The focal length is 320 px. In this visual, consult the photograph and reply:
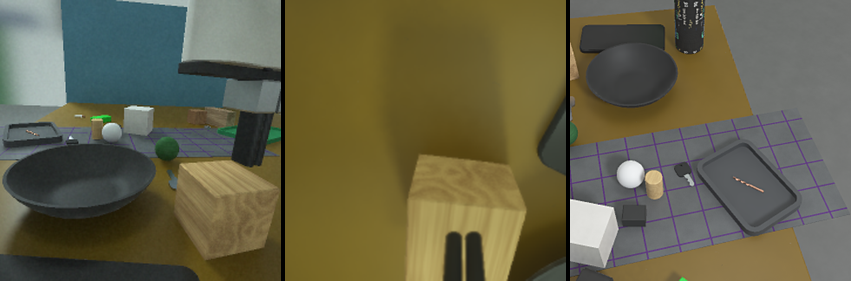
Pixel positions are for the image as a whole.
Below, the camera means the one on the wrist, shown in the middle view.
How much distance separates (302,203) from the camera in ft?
0.717

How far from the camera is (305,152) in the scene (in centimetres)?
20.5

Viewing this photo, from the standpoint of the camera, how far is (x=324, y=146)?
0.666 feet

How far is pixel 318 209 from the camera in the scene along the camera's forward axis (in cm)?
21.9
